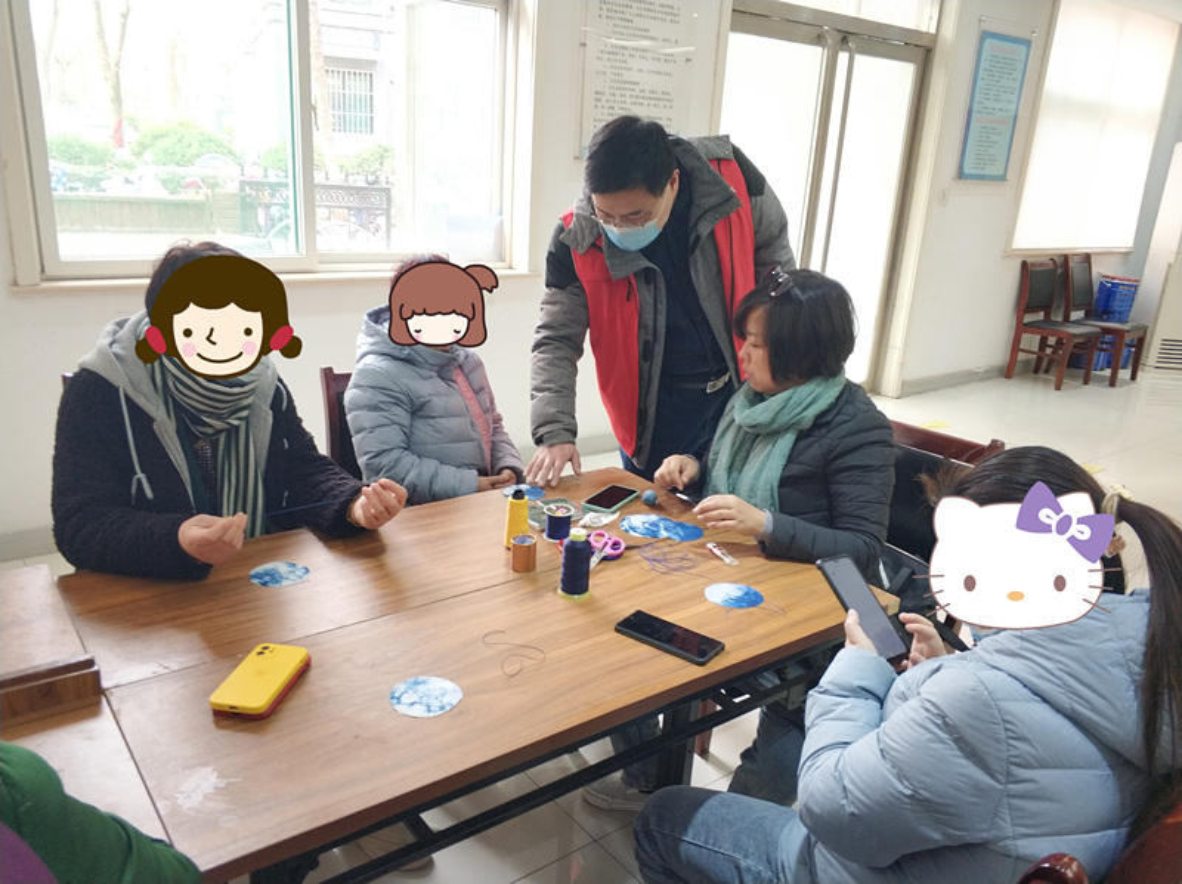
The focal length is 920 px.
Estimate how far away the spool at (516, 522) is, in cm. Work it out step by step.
Edges: (515, 488), (510, 549)
True size ≈ 11.5 cm
Apparent size = √((515 - 510)² + (549 - 488)²) = 61 px
Distance = focal length × true size / apparent size = 920 × 11.5 / 61 = 173.4 cm
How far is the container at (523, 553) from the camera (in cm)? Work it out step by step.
Edges: (523, 534), (523, 573)
True size ≈ 7.1 cm
Apparent size = 573 - 534 = 39 px
Distance = focal length × true size / apparent size = 920 × 7.1 / 39 = 167.5 cm
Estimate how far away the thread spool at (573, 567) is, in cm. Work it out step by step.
Edges: (578, 528), (574, 598)
True size ≈ 11.9 cm
Apparent size = √((578 - 574)² + (598 - 528)²) = 70 px
Distance = focal length × true size / apparent size = 920 × 11.9 / 70 = 156.4 cm
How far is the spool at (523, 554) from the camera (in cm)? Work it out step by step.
Edges: (523, 534), (523, 573)
True size ≈ 7.1 cm
Apparent size = 573 - 534 = 39 px
Distance = focal length × true size / apparent size = 920 × 7.1 / 39 = 167.5 cm
